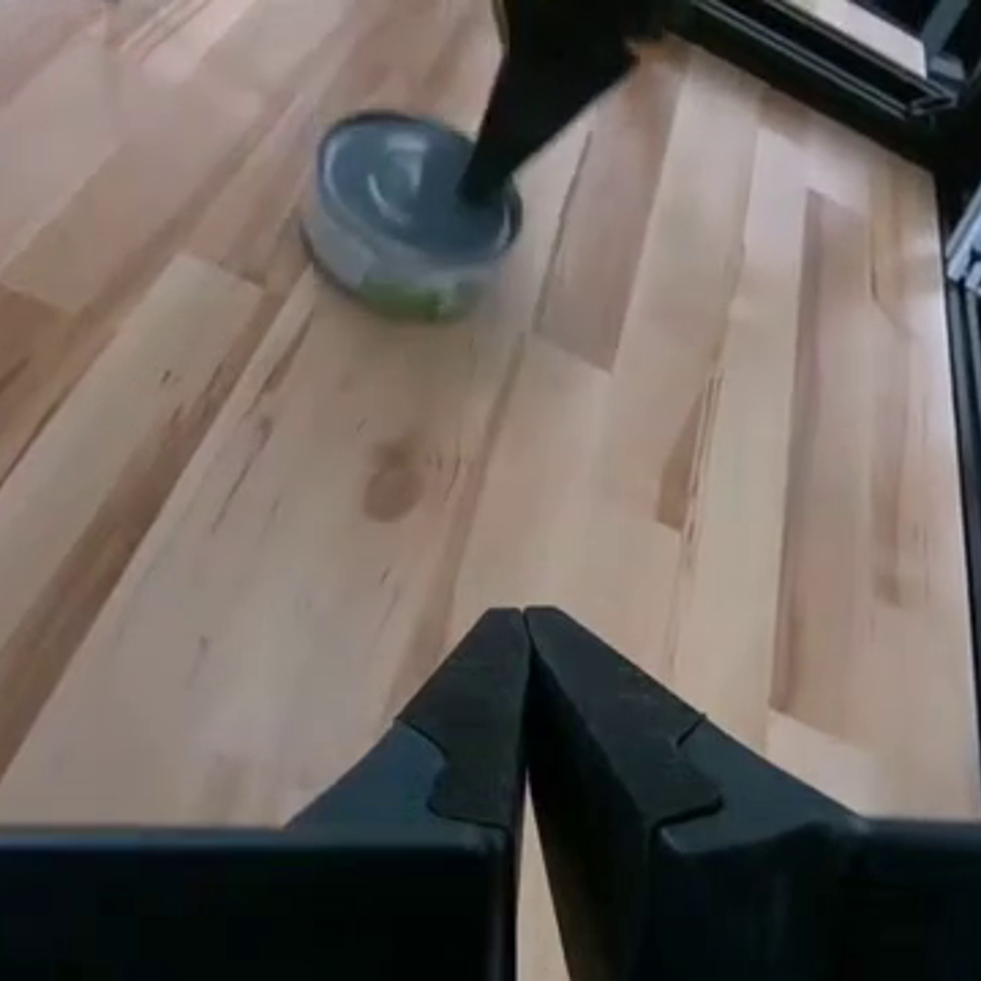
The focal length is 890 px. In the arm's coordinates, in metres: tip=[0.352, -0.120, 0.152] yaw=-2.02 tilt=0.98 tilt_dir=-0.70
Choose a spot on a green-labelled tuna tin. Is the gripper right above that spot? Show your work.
Green-labelled tuna tin: at (404, 243)
Spot straight below the gripper: (287, 880)
Gap right in the image ≈ 0.017 m
Gap up in the image ≈ 0.223 m
Image right, in the arm's axes = (cos(yaw), sin(yaw)) = (cos(-2.02), sin(-2.02)) = (-0.434, -0.901)
Image up, in the arm's axes = (-sin(yaw), cos(yaw)) = (0.901, -0.434)
Move = gap right × image right + gap up × image up = 0.017 × (-0.434, -0.901) + 0.223 × (0.901, -0.434) = (0.194, -0.112) m
Target = tip + move = (0.352, -0.120) + (0.194, -0.112) = (0.546, -0.232) m
Length of the move = √(0.194² + (-0.112)²) = 0.224 m
Lined up (within 0.02 m)? 0.224 ≥ 0.02, so no
